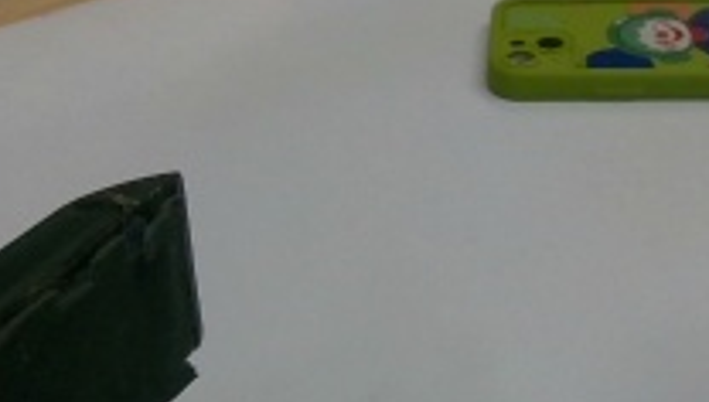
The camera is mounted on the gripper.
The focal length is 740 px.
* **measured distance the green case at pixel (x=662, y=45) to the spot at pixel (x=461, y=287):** 15.5 centimetres
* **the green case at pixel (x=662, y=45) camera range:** 30.5 centimetres
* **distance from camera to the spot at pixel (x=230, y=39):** 38.1 centimetres
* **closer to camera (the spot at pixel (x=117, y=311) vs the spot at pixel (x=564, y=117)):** the spot at pixel (x=117, y=311)
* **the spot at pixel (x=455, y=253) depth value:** 24.7 centimetres
